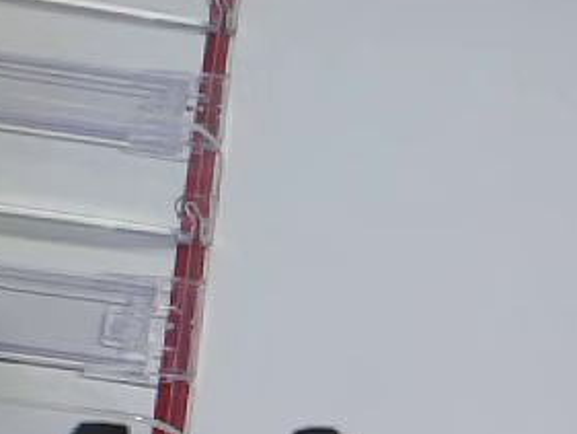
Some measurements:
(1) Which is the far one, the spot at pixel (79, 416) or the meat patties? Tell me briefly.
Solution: No meat patties in view, so I can't say.
(2) Camera-to-spot at pixel (265, 414) range? Use a full sentence.
Solution: By my estimate, the spot at pixel (265, 414) is 32.3 cm from the camera.
